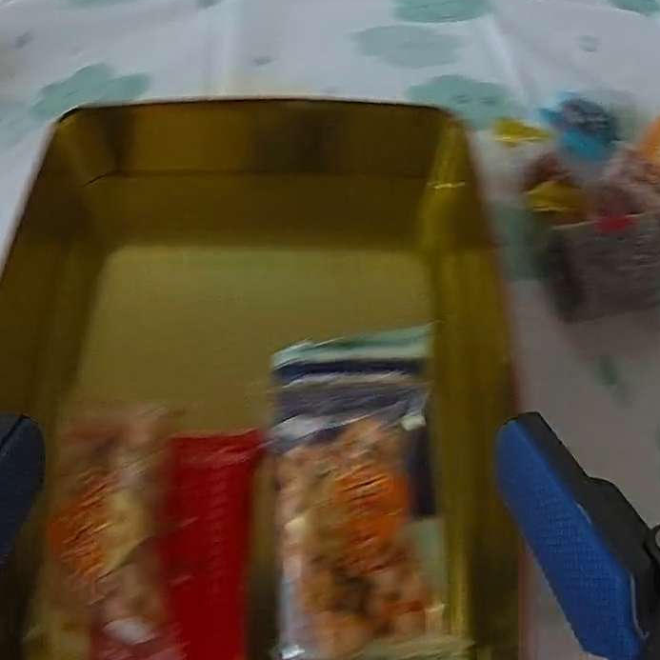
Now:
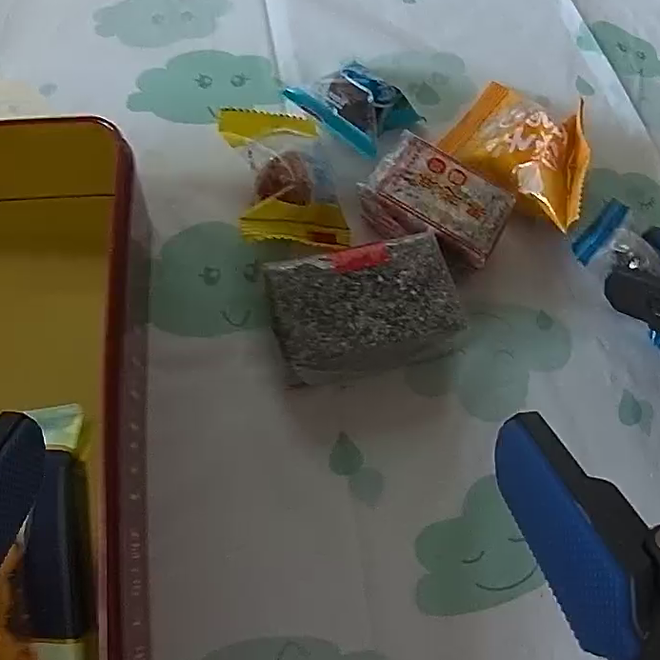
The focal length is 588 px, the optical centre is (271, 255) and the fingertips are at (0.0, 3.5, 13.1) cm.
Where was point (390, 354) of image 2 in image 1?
[632, 296]
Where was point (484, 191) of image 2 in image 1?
out of view
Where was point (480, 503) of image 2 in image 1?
out of view
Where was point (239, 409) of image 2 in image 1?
[534, 335]
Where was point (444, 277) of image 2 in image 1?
out of view
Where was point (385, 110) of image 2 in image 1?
[603, 128]
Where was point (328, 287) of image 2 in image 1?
[602, 242]
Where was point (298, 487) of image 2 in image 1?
[580, 392]
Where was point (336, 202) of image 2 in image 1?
[586, 189]
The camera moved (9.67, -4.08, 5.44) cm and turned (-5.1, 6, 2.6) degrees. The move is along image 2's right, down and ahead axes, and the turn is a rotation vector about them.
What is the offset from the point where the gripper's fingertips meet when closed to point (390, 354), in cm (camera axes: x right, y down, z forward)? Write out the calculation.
Match in image 1: (632, 296)
Lens distortion: too large to triangulate
Depth by eye ≈ 17.6 cm
Right of the camera = (x − centre x) × depth / focal length = (390 − 271) × 17.6 / 588 = 3.6 cm
Down from the camera = (y − centre y) × depth / focal length = (354 − 255) × 17.6 / 588 = 3.0 cm
Offset = (right, down, depth) − fingertips = (3.6, 3.0, 17.6) − (0.0, 3.5, 13.1) = (3.6, -0.5, 4.5) cm
Between the fingers? no
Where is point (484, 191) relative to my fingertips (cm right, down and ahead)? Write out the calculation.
Match in image 1: out of view, so can't triangulate
Depth by eye ≈ 19.8 cm
Right of the camera ≈ 7.6 cm
Down from the camera ≈ -2.3 cm
Offset = (right, down, depth) − fingertips = (7.6, -2.3, 19.8) − (0.0, 3.5, 13.1) = (7.6, -5.8, 6.7) cm
Between the fingers? no
